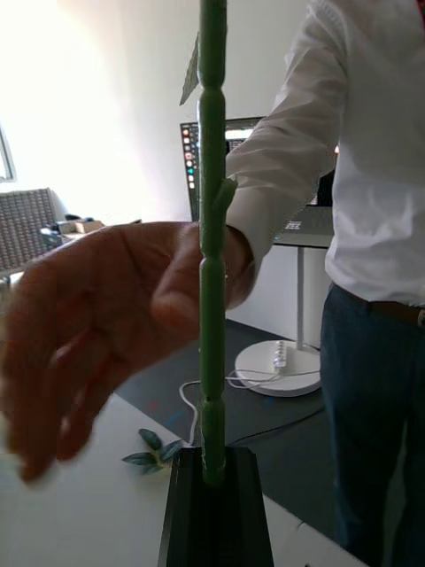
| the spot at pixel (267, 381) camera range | 6 ft. |
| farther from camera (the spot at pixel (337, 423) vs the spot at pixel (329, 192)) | The spot at pixel (329, 192). |
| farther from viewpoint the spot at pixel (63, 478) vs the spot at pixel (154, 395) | The spot at pixel (154, 395). |
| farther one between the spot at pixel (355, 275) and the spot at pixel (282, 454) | The spot at pixel (282, 454). |
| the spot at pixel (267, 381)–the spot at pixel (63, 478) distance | 5 ft. |
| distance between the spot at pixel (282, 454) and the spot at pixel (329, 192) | 4 ft. |
